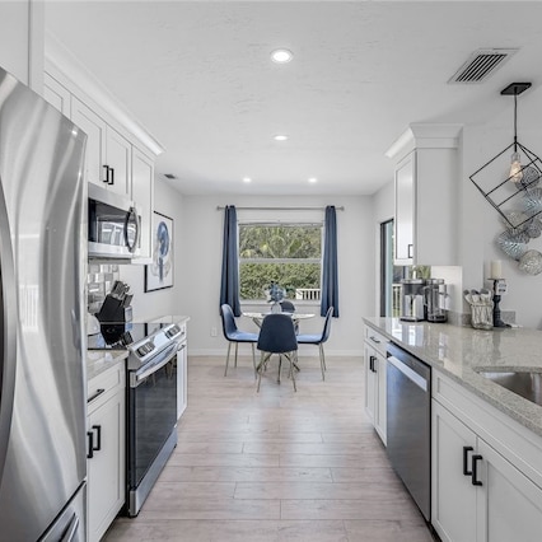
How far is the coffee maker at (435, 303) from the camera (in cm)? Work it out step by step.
Endpoints: (435, 278), (435, 322)
Physical size ≈ 35.2 cm
Size in pixels = 322 − 278 = 44 px
Focal length ≈ 410 px
Depth = focal length × physical size ÷ size in pixels = 410 × 35.2 ÷ 44 = 328.0 cm
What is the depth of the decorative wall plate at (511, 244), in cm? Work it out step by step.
Endpoints: (495, 240), (527, 250)
Physical size ≈ 25.1 cm
Size in pixels = √((527 − 495)² + (250 − 240)²) = 34 px
Depth = focal length × physical size ÷ size in pixels = 410 × 25.1 ÷ 34 = 302.7 cm
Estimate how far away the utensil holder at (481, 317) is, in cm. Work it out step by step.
Endpoints: (484, 302), (484, 329)
Physical size ≈ 19.0 cm
Size in pixels = 329 − 302 = 27 px
Depth = focal length × physical size ÷ size in pixels = 410 × 19.0 ÷ 27 = 288.5 cm
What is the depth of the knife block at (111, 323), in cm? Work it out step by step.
Endpoints: (109, 294), (109, 345)
Physical size ≈ 35.0 cm
Size in pixels = 345 − 294 = 51 px
Depth = focal length × physical size ÷ size in pixels = 410 × 35.0 ÷ 51 = 281.4 cm
